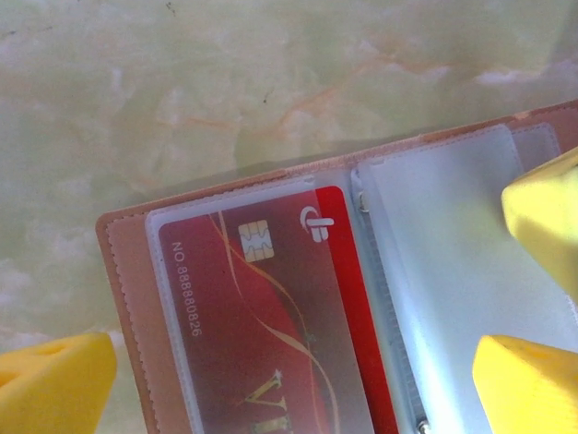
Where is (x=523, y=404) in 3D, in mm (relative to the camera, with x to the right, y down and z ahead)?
(48, 38, 73)

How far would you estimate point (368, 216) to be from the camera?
109 mm

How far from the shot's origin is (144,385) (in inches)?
4.13

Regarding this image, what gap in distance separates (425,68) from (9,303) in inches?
5.95

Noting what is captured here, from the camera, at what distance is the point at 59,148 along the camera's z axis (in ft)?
0.370

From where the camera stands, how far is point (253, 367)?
102 millimetres

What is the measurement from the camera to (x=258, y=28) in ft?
0.383

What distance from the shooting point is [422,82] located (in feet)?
0.388

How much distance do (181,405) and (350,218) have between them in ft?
0.242

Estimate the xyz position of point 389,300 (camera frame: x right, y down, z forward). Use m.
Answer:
(0.030, 0.025, 0.108)

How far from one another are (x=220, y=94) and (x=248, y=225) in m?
0.044

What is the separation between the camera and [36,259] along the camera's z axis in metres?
0.111

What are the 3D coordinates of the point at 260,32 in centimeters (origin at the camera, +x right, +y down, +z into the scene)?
(-0.9, -6.0, 11.7)

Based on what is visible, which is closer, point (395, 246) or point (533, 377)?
point (533, 377)

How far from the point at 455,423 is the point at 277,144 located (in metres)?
0.101

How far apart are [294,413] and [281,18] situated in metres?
0.122

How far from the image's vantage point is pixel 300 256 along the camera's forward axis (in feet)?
0.341

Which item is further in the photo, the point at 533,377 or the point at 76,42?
the point at 76,42

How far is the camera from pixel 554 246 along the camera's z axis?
85 mm

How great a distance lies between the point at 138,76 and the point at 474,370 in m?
0.129
